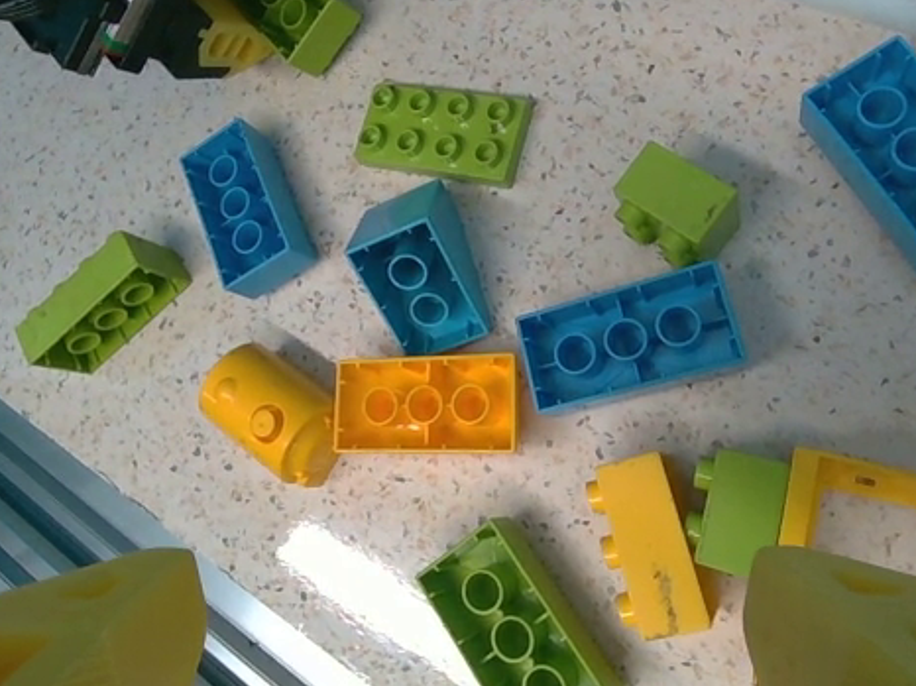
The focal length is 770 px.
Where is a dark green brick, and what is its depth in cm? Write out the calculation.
Pixel: (521, 643)
Opposite edges: (472, 672), (568, 607)
Size in the image = sqrt((568 - 472)^2 + (672 - 607)^2) = 116 px
Actual size: about 3.5 cm
Depth = focal length * actual size / size in the image = 770 * 3.5 / 116 = 23.2 cm
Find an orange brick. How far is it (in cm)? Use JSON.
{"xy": [425, 403], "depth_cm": 25.6}
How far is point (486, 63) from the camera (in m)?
0.296
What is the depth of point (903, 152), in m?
0.220
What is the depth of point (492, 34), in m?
0.298
